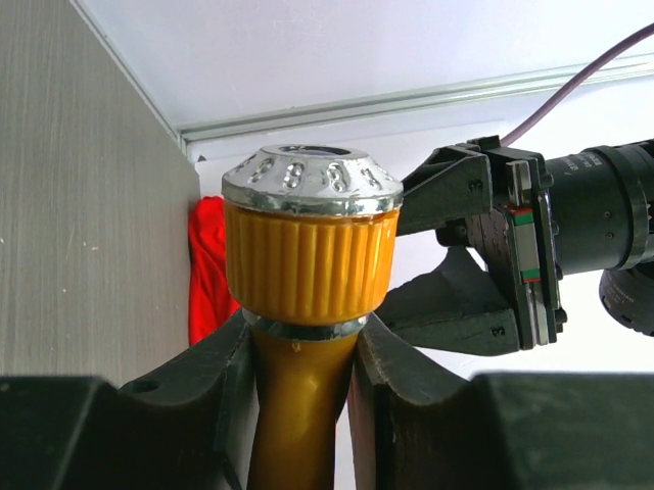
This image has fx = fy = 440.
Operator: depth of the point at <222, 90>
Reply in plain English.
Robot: Estimated at 742 mm.
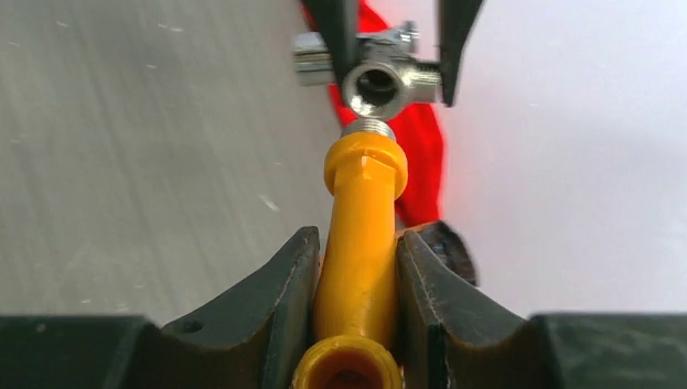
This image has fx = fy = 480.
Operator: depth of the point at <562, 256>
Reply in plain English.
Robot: Estimated at 664 mm.
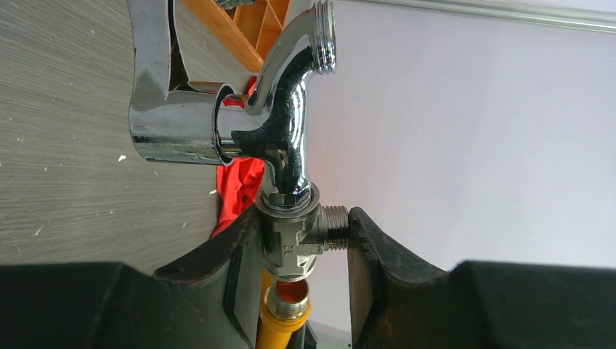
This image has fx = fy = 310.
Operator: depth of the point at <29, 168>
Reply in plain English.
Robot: Estimated at 259 mm.
